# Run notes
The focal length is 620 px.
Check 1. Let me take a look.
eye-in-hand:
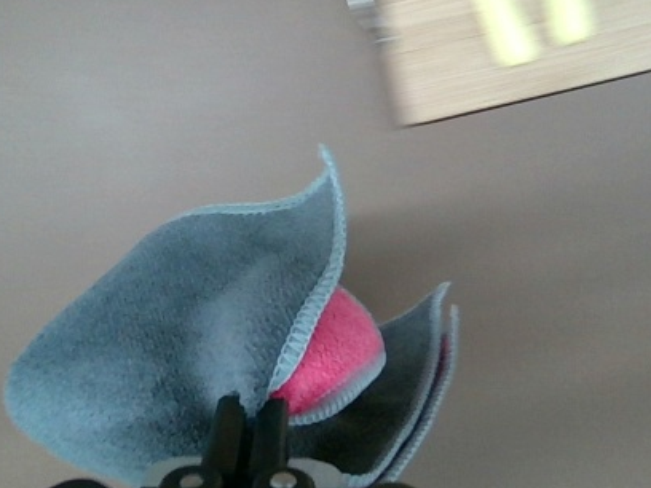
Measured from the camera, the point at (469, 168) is 50.4 centimetres away.
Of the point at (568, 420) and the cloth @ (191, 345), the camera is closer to the cloth @ (191, 345).
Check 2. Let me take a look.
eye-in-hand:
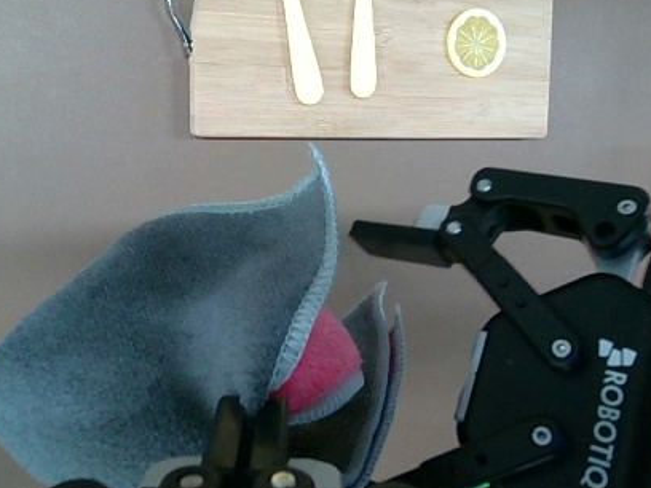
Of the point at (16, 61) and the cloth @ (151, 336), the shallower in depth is the cloth @ (151, 336).
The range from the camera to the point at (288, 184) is 51.6 centimetres.
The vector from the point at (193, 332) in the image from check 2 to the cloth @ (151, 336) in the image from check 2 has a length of 1.3 centimetres.
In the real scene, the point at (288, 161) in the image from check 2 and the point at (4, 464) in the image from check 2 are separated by 31.9 centimetres, point to point.
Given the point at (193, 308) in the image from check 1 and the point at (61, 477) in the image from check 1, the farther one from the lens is the point at (61, 477) in the image from check 1.
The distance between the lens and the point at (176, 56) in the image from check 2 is 46.0 centimetres.
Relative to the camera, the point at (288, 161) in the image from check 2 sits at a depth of 51.2 centimetres.
